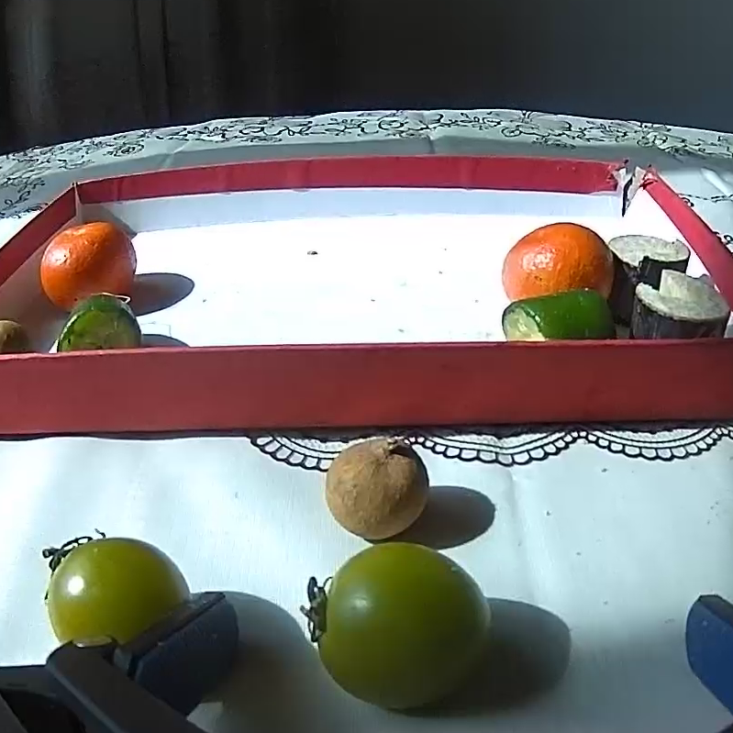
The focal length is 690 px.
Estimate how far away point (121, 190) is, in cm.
32.7
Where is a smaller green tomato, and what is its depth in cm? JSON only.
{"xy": [114, 589], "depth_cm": 12.4}
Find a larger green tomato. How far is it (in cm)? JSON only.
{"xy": [403, 624], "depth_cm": 12.3}
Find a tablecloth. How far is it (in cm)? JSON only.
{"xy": [619, 551], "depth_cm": 18.2}
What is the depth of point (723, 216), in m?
0.408
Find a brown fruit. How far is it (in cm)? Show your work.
Location: (377, 489)
Opposite edges: (339, 525), (414, 450)
Size in pixels = √((414 − 339)² + (525 − 450)²) = 106 px
True size ≈ 2.7 cm
Depth = focal length × true size / size in pixels = 690 × 2.7 / 106 = 17.6 cm
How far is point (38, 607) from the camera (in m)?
0.151
